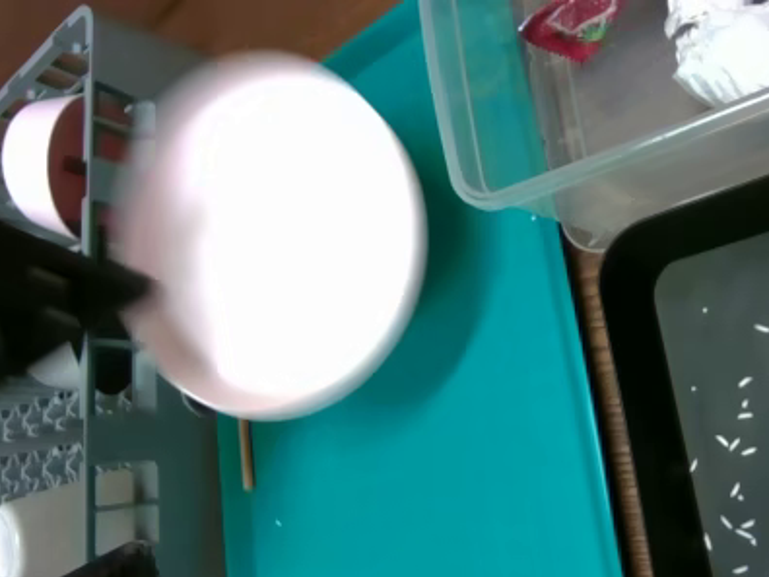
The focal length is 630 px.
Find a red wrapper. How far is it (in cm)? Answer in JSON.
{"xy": [568, 32], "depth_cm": 30.2}
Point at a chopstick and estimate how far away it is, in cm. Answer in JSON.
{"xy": [247, 476], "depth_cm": 46.3}
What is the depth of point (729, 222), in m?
0.262
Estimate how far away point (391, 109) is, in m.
0.413
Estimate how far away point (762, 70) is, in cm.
24.1
